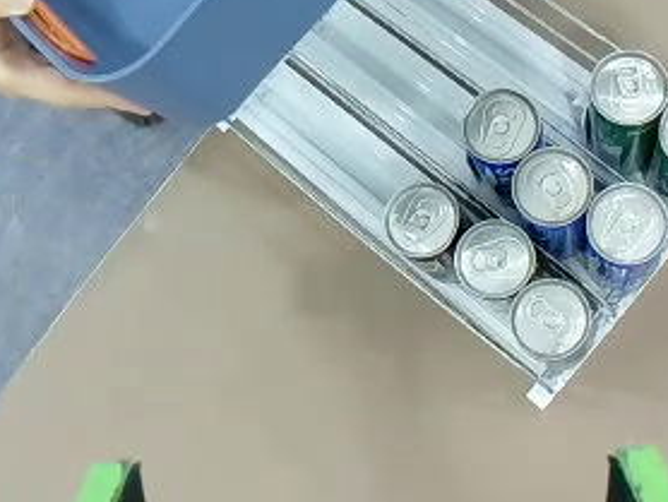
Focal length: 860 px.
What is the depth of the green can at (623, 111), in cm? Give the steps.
Physical size ≈ 4.5 cm
Edge pixels: (589, 101), (656, 121)
Size in pixels = √((656 − 589)² + (121 − 101)²) = 70 px
Distance = focal length × physical size / size in pixels = 860 × 4.5 / 70 = 55.3 cm
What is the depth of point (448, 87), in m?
0.710
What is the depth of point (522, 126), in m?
0.550
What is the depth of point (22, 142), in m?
1.873
